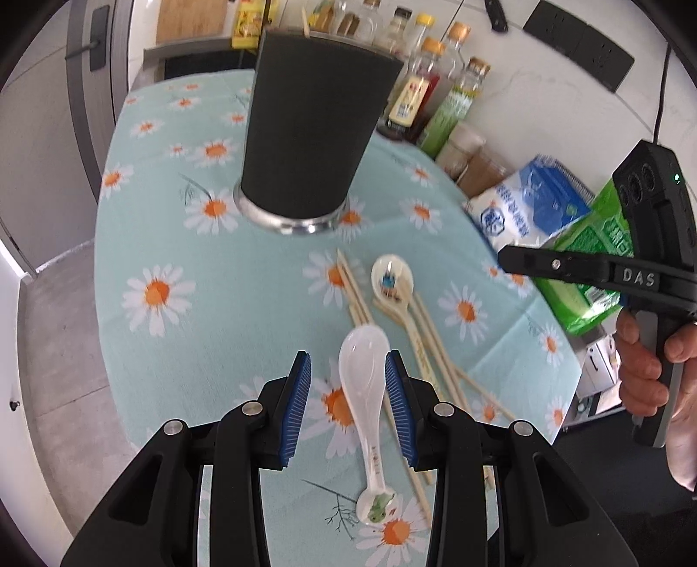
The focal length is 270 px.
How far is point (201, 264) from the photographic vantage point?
19.0cm

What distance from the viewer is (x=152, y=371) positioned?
0.138 metres

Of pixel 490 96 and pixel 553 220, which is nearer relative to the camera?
pixel 553 220

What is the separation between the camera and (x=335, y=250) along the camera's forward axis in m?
0.239

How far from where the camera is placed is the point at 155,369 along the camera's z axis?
140 mm

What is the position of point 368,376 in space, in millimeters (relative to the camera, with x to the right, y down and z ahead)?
(12, 55, 170)

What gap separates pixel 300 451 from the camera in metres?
0.147

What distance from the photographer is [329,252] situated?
235 mm

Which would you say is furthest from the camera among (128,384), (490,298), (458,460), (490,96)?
(490,96)

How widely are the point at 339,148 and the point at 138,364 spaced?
21.0cm

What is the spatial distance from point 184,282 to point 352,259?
0.144 meters

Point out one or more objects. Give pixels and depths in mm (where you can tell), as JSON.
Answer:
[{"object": "tall black utensil holder", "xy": [314, 127], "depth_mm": 154}, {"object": "daisy tablecloth", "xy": [183, 271], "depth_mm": 182}, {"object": "floor", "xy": [57, 349]}, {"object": "white ceramic spoon", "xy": [364, 374], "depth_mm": 170}]

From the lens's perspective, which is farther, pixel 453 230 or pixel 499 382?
pixel 453 230

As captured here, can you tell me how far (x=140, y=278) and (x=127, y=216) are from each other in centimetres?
8.0

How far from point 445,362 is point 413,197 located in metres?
0.214

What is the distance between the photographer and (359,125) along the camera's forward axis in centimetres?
16.6

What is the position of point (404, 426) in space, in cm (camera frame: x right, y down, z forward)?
(1.8, 4.5, 8.0)

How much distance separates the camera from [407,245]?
0.272 meters
